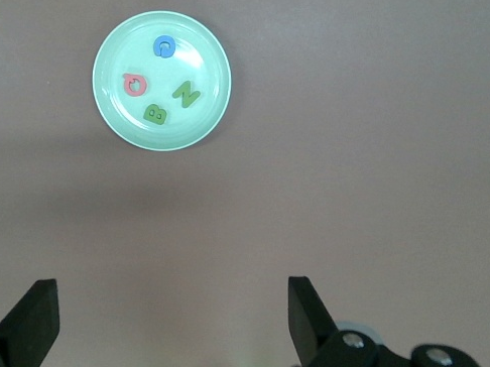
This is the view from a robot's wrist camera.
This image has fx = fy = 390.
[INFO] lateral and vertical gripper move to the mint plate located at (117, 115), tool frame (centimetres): left by 11 and up by 5
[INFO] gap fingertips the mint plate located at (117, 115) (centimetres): 44
